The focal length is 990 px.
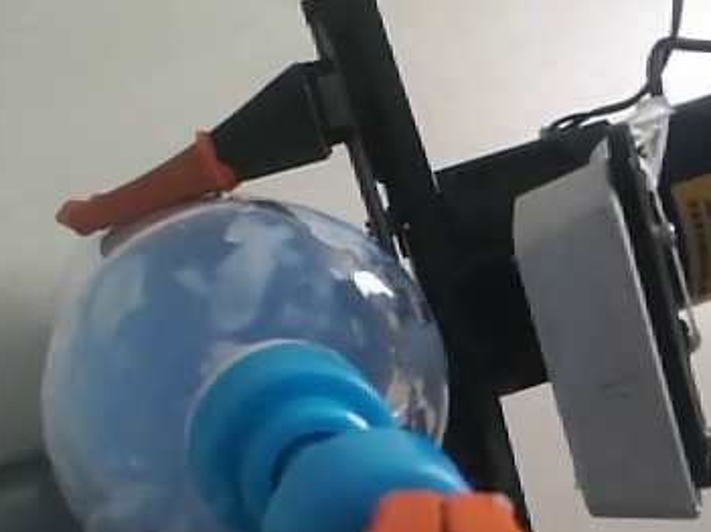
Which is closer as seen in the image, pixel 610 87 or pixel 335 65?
pixel 335 65

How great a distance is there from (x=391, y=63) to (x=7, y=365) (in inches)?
7.85

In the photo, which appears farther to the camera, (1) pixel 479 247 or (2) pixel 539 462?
(2) pixel 539 462

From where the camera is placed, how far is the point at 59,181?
0.388 meters

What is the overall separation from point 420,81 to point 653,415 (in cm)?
29.9

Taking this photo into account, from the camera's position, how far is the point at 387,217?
238mm

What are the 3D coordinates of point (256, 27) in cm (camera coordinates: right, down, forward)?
(-4.3, -10.4, 44.7)

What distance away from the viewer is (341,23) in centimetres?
22.7

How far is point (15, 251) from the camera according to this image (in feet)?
1.222

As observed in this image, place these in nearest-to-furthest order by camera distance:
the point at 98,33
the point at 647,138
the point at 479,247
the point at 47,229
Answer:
the point at 647,138, the point at 479,247, the point at 47,229, the point at 98,33

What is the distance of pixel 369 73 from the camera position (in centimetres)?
22.8

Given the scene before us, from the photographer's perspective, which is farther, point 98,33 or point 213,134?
point 98,33

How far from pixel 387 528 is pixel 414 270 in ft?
0.455

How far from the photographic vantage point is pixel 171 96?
1.376 feet

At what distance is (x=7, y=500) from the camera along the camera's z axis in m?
0.329

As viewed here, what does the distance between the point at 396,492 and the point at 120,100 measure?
322 millimetres

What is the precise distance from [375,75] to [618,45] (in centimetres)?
35.2

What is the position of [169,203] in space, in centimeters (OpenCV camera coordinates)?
(-4.5, -1.5, 25.1)

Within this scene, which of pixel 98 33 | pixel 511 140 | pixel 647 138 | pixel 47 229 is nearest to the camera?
pixel 647 138

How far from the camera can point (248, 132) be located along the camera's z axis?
0.238 m

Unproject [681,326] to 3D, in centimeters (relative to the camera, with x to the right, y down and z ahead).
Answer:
(7.0, 1.3, 20.8)

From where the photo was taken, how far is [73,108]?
400 millimetres

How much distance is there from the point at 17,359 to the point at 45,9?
14.2 centimetres
